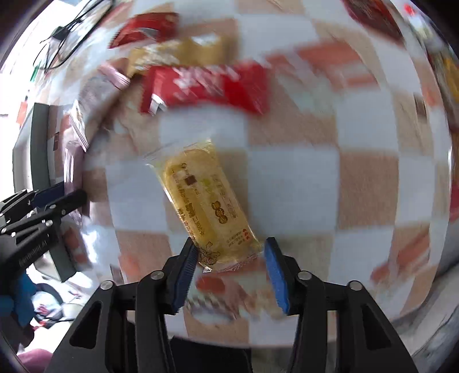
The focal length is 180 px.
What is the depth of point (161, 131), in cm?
12.5
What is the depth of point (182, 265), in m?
0.09
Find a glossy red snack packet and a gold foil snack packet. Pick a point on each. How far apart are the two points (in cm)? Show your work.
Glossy red snack packet: at (241, 84), depth ≈ 10.9 cm
Gold foil snack packet: at (192, 176), depth ≈ 11.5 cm
Gap in the image plane ≈ 7.5 cm
Depth gap = 11.5 − 10.9 = 0.6 cm
Distance = √(gap in the image plane² + depth gap²) = √(7.5² + 0.6²) = 7.5 cm
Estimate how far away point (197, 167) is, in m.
0.12
